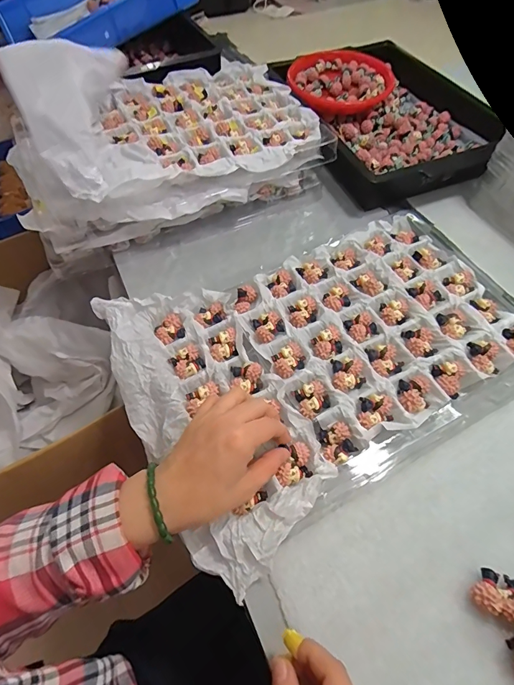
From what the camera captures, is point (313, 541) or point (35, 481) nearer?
point (313, 541)

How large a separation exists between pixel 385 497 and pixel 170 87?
0.652m

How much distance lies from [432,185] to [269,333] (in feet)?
1.295

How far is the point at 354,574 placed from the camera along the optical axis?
11.97 inches

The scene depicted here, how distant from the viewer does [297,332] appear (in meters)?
0.414

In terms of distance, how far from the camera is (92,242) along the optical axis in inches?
19.67

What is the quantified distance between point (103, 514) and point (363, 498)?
21.6 centimetres

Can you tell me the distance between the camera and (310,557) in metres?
0.312

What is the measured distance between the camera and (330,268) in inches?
18.31

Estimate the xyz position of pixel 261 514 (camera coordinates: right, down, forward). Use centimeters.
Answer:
(0.4, 14.1, 31.0)

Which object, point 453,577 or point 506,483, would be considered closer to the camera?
point 453,577

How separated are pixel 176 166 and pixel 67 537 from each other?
0.419m

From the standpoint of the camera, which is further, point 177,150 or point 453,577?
point 177,150

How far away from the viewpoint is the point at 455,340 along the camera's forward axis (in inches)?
16.03

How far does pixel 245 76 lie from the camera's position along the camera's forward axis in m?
0.634

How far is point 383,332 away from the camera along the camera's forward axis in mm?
415

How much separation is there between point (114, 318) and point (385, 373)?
0.294 m

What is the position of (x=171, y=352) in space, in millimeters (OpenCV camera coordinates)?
(-91, 10, 402)

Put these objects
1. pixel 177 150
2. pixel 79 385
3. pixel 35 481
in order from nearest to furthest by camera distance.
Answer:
1. pixel 35 481
2. pixel 177 150
3. pixel 79 385

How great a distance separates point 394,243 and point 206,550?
0.414 m

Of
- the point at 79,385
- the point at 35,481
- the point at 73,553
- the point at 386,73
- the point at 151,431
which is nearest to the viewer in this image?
the point at 73,553

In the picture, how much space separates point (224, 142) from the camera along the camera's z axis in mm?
517

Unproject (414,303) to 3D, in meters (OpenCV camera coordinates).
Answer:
(0.181, -0.046, 0.437)
